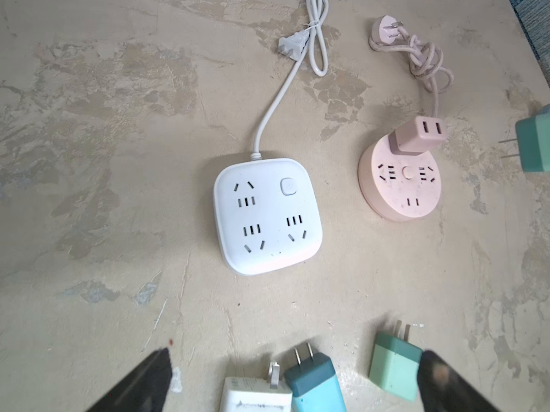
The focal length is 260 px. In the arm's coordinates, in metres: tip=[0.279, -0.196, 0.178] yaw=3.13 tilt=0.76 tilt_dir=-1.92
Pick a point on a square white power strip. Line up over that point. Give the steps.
Square white power strip: pixel (268, 226)
Where the gripper would land: (238, 286)
Error right in the picture ≈ 0.022 m
Error up in the picture ≈ 0.050 m
Picture right, in the arm's axes = (cos(yaw), sin(yaw)) = (cos(3.13), sin(3.13)) = (-1.000, 0.012)
Picture up, in the arm's axes = (-sin(yaw), cos(yaw)) = (-0.012, -1.000)
Move = error right * picture right + error up * picture up = 0.022 * (-1.000, 0.012) + 0.050 * (-0.012, -1.000) = (-0.023, -0.050) m
New position = tip + move = (0.279, -0.196) + (-0.023, -0.050) = (0.256, -0.246) m
Length of the move = sqrt((-0.023)^2 + (-0.050)^2) = 0.055 m
Lined up to begin with (within 0.02 m)? 0.055 >= 0.02, so no
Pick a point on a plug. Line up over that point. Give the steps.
Plug: pixel (310, 377)
Where the gripper would land: (238, 286)
Error right in the picture ≈ 0.061 m
Error up in the picture ≈ -0.068 m
Picture right, in the arm's axes = (cos(yaw), sin(yaw)) = (cos(3.13), sin(3.13)) = (-1.000, 0.012)
Picture up, in the arm's axes = (-sin(yaw), cos(yaw)) = (-0.012, -1.000)
Move = error right * picture right + error up * picture up = 0.061 * (-1.000, 0.012) + (-0.068) * (-0.012, -1.000) = (-0.060, 0.069) m
New position = tip + move = (0.279, -0.196) + (-0.060, 0.069) = (0.219, -0.127) m
Length of the move = sqrt((-0.060)^2 + 0.069^2) = 0.091 m
Lined up to begin with (within 0.02 m)? 0.091 >= 0.02, so no
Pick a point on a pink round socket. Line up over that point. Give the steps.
Pink round socket: pixel (402, 194)
Where the gripper would land: (238, 286)
Error right in the picture ≈ 0.181 m
Error up in the picture ≈ 0.089 m
Picture right, in the arm's axes = (cos(yaw), sin(yaw)) = (cos(3.13), sin(3.13)) = (-1.000, 0.012)
Picture up, in the arm's axes = (-sin(yaw), cos(yaw)) = (-0.012, -1.000)
Move = error right * picture right + error up * picture up = 0.181 * (-1.000, 0.012) + 0.089 * (-0.012, -1.000) = (-0.182, -0.087) m
New position = tip + move = (0.279, -0.196) + (-0.182, -0.087) = (0.097, -0.283) m
Length of the move = sqrt((-0.182)^2 + (-0.087)^2) = 0.202 m
Lined up to begin with (within 0.02 m)? 0.202 >= 0.02, so no
